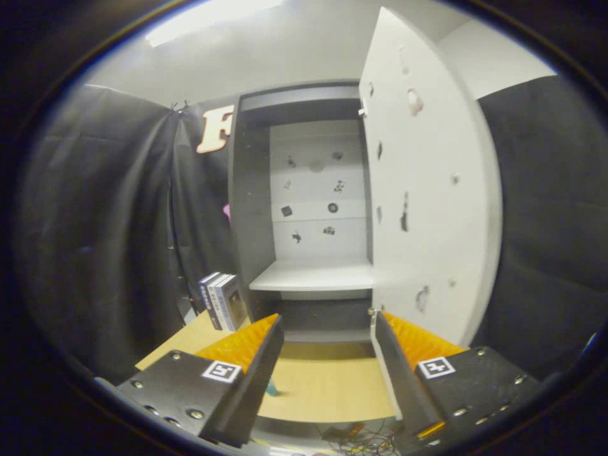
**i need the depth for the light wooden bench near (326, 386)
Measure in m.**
0.424 metres

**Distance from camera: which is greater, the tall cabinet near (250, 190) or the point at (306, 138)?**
The point at (306, 138)

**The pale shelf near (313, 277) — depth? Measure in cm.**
57.5 centimetres

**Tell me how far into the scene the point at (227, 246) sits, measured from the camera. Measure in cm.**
98.9 centimetres

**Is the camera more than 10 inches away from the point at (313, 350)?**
Yep

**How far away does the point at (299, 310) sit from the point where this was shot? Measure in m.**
0.710 metres

